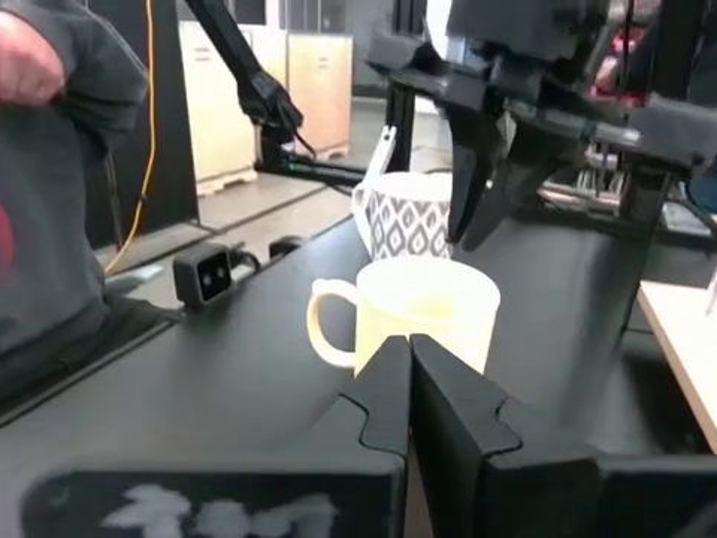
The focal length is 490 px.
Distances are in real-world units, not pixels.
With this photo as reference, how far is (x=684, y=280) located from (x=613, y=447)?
325 millimetres

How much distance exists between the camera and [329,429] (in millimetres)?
64

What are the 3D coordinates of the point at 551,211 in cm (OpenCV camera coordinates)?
(28.4, -8.4, 70.6)

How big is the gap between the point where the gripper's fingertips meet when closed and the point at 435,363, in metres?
0.022

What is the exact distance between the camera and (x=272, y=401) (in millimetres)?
330

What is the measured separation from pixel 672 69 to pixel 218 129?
3.462 metres

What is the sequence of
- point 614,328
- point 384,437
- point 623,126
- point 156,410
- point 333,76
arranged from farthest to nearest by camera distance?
point 333,76, point 614,328, point 156,410, point 623,126, point 384,437

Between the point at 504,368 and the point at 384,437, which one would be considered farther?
the point at 504,368

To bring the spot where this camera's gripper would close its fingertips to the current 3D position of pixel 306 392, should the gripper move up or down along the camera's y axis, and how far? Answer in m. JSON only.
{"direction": "down", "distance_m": 0.068}

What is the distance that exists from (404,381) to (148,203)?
318.8cm

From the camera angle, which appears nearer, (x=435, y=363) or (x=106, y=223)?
(x=435, y=363)

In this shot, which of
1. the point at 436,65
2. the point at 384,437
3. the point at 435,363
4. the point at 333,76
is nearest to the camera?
the point at 384,437

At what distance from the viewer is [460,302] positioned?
31.7 centimetres

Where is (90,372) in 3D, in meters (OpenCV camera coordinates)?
(-0.196, 0.076, 0.350)

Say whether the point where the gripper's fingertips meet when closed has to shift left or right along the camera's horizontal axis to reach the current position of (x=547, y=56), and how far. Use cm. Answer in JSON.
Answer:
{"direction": "right", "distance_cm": 7.1}

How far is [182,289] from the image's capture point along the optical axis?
0.428 metres

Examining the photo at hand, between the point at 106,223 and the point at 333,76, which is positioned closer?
the point at 106,223

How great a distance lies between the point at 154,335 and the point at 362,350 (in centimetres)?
20.2

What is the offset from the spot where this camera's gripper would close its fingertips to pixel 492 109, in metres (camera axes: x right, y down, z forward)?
(0.060, -0.104, 0.147)

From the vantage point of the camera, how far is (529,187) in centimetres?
25.6

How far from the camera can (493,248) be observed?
59.7cm

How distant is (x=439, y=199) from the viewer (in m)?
0.415

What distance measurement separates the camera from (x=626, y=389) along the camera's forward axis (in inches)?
13.98

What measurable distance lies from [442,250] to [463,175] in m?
0.179

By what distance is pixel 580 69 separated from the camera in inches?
8.90

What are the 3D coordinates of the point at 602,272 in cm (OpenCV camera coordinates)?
(27.7, 0.4, 54.4)

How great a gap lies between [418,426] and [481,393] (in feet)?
0.056
